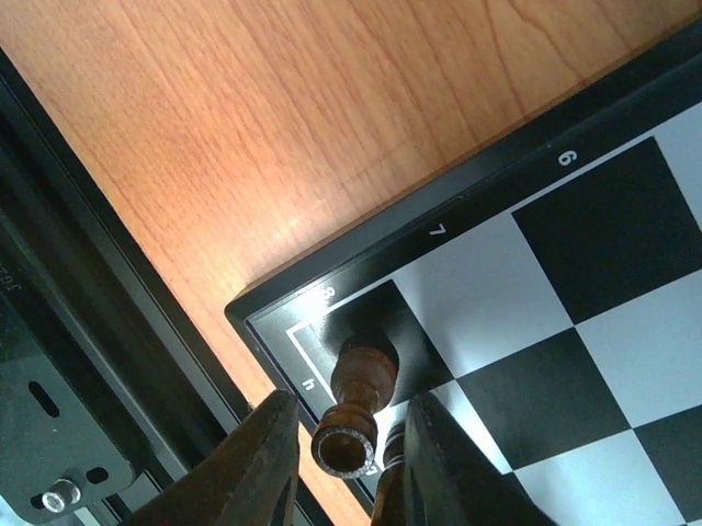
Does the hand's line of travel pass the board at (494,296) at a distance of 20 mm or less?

nope

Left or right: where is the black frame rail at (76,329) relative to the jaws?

left

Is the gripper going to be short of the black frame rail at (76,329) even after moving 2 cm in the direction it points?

yep

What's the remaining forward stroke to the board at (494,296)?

19 mm

